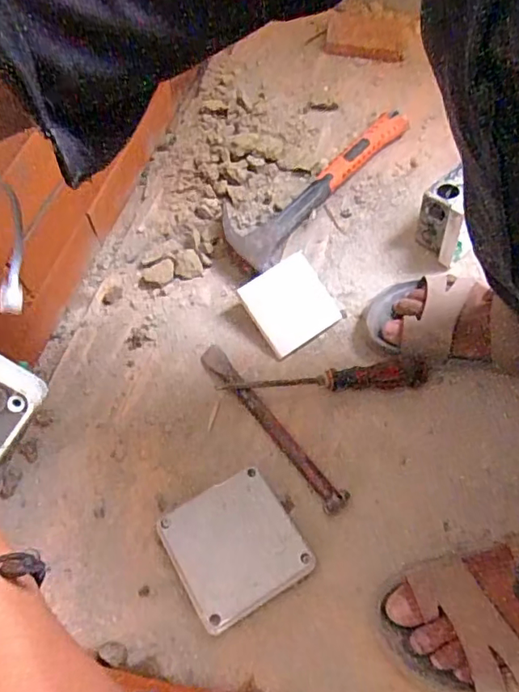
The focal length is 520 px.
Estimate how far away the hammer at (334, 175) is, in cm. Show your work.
Opposite edges: (397, 110), (246, 263)
Real size across the line of sight ≈ 26.8 cm
Size in the image = √((397 − 246)² + (263 − 110)²) = 215 px
Distance = focal length × real size ÷ size in the image = 520 × 26.8 ÷ 215 = 64.8 cm
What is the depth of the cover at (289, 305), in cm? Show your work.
Opposite edges: (267, 269), (313, 339)
Real size across the line of sight ≈ 9.2 cm
Size in the image = √((313 − 267)² + (339 − 269)²) = 84 px
Distance = focal length × real size ÷ size in the image = 520 × 9.2 ÷ 84 = 57.0 cm
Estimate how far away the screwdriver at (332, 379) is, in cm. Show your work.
Opposite edges: (220, 390), (428, 370)
Real size across the line of sight ≈ 21.6 cm
Size in the image = √((428 − 220)² + (390 − 370)²) = 209 px
Distance = focal length × real size ÷ size in the image = 520 × 21.6 ÷ 209 = 53.7 cm
